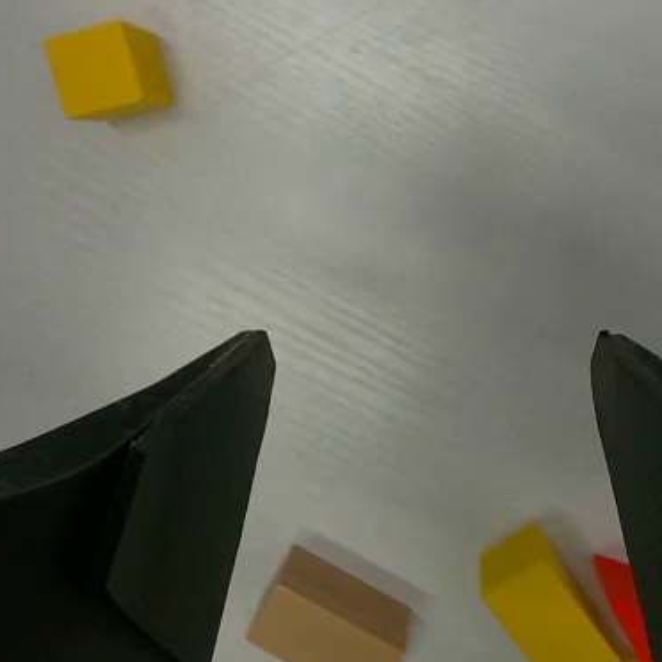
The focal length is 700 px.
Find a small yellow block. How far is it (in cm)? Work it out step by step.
Location: (107, 66)
Opposite edges: (56, 85), (162, 58)
Size in pixels = √((162 − 56)² + (85 − 58)²) = 109 px
Real size ≈ 3.3 cm
Depth = focal length × real size / size in pixels = 700 × 3.3 / 109 = 21.2 cm
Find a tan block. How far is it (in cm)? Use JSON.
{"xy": [321, 618], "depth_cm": 23.5}
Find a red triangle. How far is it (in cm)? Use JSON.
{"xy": [621, 604], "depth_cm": 23.3}
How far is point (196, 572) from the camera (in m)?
0.104
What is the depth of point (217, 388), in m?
0.114
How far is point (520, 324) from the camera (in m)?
0.241
